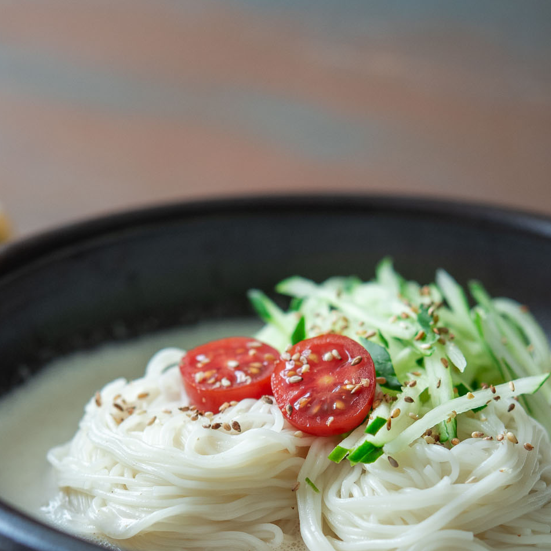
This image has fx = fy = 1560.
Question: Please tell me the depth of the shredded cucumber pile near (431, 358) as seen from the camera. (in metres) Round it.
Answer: 0.38

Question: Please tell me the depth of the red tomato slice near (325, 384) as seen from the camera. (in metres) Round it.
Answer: 0.37

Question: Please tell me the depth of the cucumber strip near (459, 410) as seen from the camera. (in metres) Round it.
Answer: 0.36

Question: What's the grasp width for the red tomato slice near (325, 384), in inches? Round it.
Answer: 1

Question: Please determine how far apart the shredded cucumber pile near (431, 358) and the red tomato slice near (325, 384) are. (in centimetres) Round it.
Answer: 3

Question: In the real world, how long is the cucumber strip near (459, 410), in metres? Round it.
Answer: 0.05

